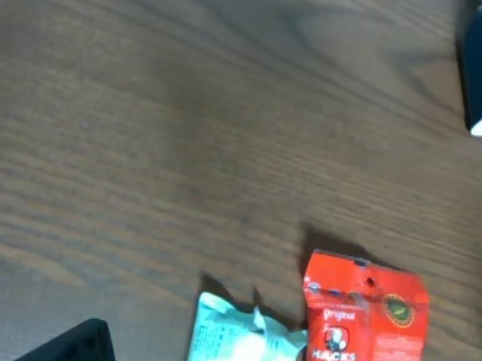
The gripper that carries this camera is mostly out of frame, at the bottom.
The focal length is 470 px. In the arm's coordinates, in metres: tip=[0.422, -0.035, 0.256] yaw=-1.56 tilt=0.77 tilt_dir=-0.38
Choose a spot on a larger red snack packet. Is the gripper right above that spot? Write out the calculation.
Larger red snack packet: pixel (367, 297)
Where the gripper would land: (177, 310)
Offset right in the picture ≈ 0.134 m
Offset up in the picture ≈ 0.011 m
Picture right, in the arm's axes = (cos(yaw), sin(yaw)) = (cos(-1.56), sin(-1.56)) = (0.011, -1.000)
Picture up, in the arm's axes = (-sin(yaw), cos(yaw)) = (1.000, 0.011)
Move = offset right × picture right + offset up × picture up = 0.134 × (0.011, -1.000) + 0.011 × (1.000, 0.011) = (0.012, -0.134) m
Target = tip + move = (0.422, -0.035) + (0.012, -0.134) = (0.434, -0.169) m
Distance to move = √(0.012² + (-0.134)²) = 0.135 m
Lined up (within 0.02 m)? 0.135 ≥ 0.02, so no
